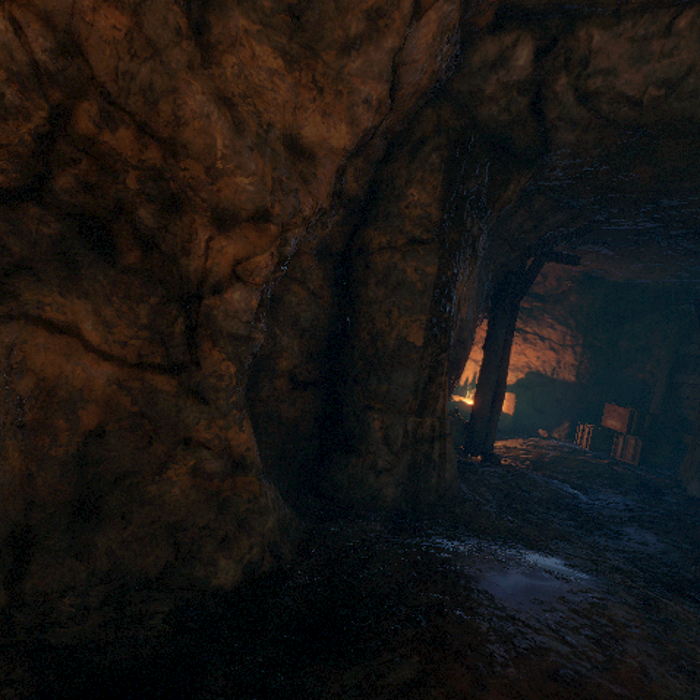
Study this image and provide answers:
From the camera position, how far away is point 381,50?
156 inches

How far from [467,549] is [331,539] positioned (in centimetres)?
122

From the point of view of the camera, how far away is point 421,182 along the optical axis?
528cm

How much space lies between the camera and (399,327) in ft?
17.6

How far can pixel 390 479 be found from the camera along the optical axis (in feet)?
17.7

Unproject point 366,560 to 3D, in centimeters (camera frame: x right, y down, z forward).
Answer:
(12, 171, 388)

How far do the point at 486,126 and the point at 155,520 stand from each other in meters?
5.24

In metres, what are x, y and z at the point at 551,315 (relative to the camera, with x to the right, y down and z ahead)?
(5.57, -0.98, 13.63)

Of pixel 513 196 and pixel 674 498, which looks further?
pixel 674 498

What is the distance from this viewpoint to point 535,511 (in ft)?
21.0

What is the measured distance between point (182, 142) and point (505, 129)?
3877 mm

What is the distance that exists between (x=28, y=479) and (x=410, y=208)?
4.40m

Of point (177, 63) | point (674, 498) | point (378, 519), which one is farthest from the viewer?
point (674, 498)

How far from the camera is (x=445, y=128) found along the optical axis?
5.19m

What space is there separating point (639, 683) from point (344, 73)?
4.79 meters

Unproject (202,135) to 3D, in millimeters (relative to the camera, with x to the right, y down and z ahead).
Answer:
(-1003, -1453, 3077)

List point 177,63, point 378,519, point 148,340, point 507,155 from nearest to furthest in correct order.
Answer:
point 177,63 → point 148,340 → point 378,519 → point 507,155

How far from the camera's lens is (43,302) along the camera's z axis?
3.09 m

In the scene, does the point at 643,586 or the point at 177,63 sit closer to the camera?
the point at 177,63

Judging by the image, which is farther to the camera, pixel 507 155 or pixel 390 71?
pixel 507 155

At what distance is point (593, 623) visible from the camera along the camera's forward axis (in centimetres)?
353

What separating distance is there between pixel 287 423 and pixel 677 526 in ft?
18.2

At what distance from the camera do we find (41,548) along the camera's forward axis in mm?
2782
